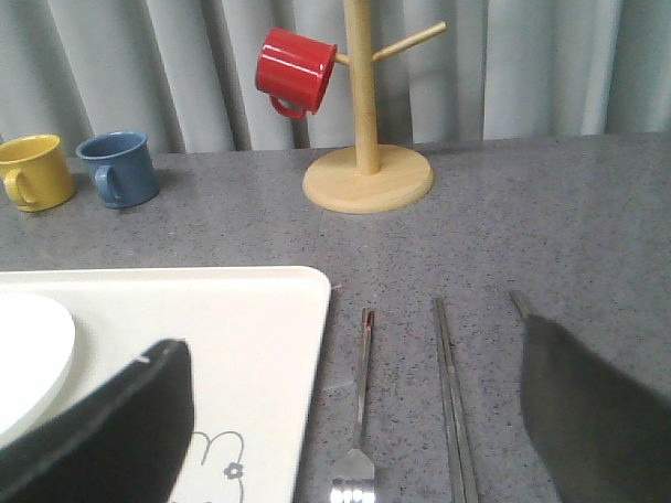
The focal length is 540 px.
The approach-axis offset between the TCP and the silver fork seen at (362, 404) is 198 millimetres.
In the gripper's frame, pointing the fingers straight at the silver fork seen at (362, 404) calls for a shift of 4 millimetres right and 166 millimetres down.
